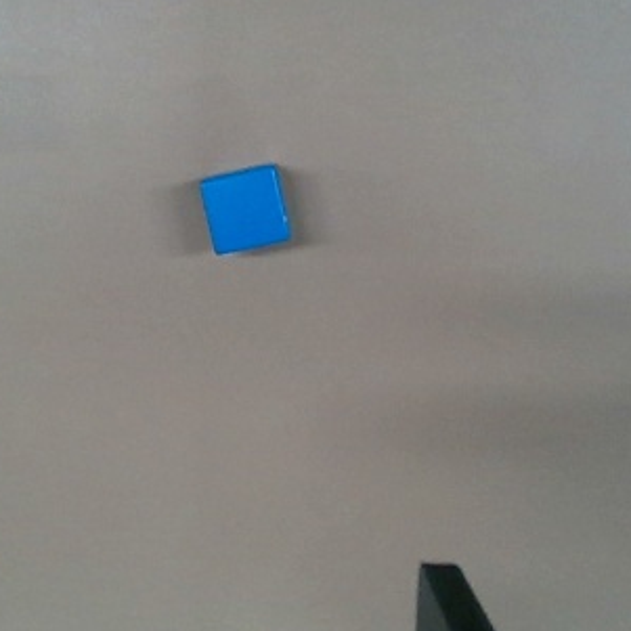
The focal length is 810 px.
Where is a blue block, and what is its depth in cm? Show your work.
Pixel: (248, 210)
Edge pixels: (203, 218), (288, 202)
Size in pixels = √((288 − 203)² + (218 − 202)²) = 86 px
True size ≈ 5.5 cm
Distance from the camera = focal length × true size / size in pixels = 810 × 5.5 / 86 = 51.8 cm
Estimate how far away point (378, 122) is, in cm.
55.1
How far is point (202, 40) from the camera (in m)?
0.545
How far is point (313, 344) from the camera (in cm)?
58.3
